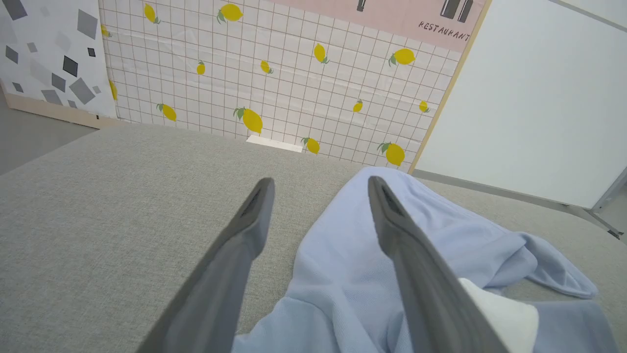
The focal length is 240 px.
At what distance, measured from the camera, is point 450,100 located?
102.4cm

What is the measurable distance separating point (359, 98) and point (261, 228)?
2.824ft

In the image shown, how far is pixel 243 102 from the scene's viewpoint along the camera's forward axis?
36.03 inches

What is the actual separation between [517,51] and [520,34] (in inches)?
2.45

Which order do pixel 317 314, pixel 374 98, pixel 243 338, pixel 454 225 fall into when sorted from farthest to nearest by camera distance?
1. pixel 374 98
2. pixel 454 225
3. pixel 317 314
4. pixel 243 338

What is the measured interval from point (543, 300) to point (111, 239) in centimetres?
45.5

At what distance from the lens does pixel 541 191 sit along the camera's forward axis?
47.44 inches

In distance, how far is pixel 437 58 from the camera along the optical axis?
2.600 ft

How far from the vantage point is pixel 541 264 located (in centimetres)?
28.3

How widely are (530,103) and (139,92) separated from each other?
163.1cm

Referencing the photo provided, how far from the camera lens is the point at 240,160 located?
38.1 cm

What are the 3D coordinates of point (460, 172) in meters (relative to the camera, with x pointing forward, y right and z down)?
(1.194, 0.748, 0.021)

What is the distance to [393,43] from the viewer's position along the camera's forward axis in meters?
0.78

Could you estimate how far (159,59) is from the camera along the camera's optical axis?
0.86m

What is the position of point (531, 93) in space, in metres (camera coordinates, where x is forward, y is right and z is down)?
(0.987, 0.940, -0.318)

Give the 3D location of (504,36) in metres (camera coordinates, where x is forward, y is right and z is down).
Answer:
(0.895, 0.748, -0.512)

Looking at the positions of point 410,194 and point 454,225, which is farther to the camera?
point 410,194

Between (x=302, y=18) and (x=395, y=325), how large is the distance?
84.4cm

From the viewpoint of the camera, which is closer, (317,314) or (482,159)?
(317,314)

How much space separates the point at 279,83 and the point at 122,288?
798 mm

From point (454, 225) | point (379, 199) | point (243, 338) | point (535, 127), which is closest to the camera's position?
point (379, 199)

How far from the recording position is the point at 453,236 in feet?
1.04

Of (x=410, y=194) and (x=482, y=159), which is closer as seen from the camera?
(x=410, y=194)
